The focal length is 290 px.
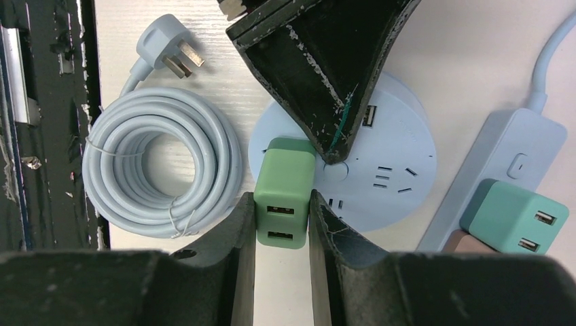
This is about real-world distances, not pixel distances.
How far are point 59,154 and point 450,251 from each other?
1.007 ft

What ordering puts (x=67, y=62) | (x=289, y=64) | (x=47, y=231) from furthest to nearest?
(x=47, y=231) → (x=67, y=62) → (x=289, y=64)

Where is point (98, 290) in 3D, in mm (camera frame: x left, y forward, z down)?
(20, 32, 14)

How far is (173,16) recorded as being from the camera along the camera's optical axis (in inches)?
7.84

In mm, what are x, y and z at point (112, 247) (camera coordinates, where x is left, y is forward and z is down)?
(147, 247, 71)

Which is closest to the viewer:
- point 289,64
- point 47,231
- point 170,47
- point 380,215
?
point 289,64

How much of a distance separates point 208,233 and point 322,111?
79 millimetres

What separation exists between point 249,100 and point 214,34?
54 millimetres

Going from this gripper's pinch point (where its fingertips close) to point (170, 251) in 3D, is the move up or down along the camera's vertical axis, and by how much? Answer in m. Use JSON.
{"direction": "down", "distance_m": 0.057}

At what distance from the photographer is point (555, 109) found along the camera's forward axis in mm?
227

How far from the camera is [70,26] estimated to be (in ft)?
0.710

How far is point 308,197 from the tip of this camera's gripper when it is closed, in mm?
22

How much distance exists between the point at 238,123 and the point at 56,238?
0.598 feet

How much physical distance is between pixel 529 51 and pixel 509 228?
0.468 ft

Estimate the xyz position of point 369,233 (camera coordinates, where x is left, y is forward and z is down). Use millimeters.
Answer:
(-69, 244, 58)

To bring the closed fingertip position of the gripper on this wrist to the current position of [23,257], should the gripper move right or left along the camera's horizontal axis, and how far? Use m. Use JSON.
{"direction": "left", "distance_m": 0.029}

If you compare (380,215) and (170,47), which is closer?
(380,215)

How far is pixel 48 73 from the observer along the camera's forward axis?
222 mm

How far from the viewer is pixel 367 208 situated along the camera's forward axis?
174 millimetres

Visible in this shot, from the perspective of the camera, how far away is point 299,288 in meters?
0.254

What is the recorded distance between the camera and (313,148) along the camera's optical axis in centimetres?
15.7

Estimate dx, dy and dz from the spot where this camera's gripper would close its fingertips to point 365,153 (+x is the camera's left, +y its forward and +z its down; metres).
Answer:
(-0.044, 0.010, -0.022)

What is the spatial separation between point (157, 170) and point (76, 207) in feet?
0.250

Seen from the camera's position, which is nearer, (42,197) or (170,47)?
(170,47)

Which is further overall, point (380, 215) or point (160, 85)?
point (160, 85)

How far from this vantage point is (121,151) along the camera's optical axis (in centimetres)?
21.6

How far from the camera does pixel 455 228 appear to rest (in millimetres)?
214
